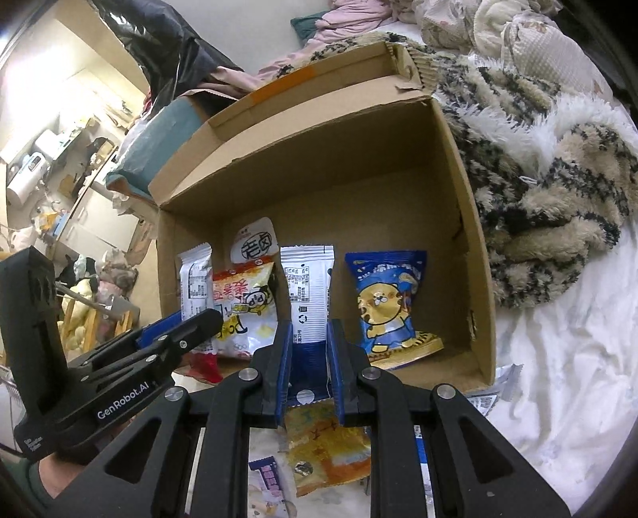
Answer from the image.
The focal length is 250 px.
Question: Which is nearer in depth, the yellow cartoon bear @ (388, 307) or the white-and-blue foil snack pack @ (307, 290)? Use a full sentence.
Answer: Comparing how far the yellow cartoon bear @ (388, 307) and the white-and-blue foil snack pack @ (307, 290) are from the camera, the nearer is the white-and-blue foil snack pack.

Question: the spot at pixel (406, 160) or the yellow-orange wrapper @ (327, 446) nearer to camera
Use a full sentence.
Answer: From the camera's viewpoint, the closer of the spot at pixel (406, 160) and the yellow-orange wrapper @ (327, 446) is the yellow-orange wrapper @ (327, 446).

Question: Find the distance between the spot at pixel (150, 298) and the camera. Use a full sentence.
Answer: The estimated depth of the spot at pixel (150, 298) from the camera is 1458 millimetres.

